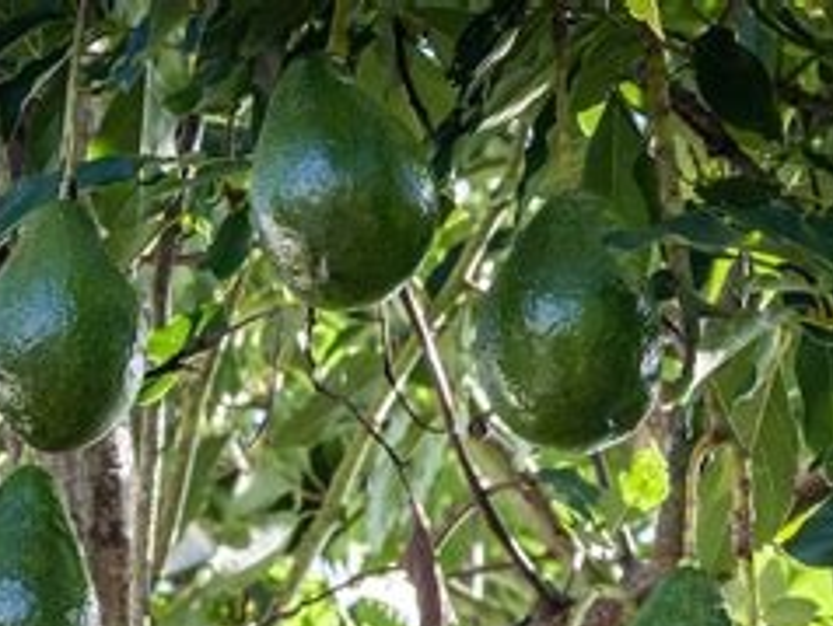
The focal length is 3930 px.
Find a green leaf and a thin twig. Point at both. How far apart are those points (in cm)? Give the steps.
Green leaf: at (768, 438), depth: about 184.9 cm
Thin twig: at (463, 452), depth: about 208.5 cm
Gap in the image plane: about 13.3 cm
Depth gap = 208.5 - 184.9 = 23.6 cm
Total distance = sqrt(gap in the image plane^2 + depth gap^2) = sqrt(13.3^2 + 23.6^2) = 27.1 cm
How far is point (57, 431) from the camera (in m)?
1.672
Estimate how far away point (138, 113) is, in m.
2.000
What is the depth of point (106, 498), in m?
2.151
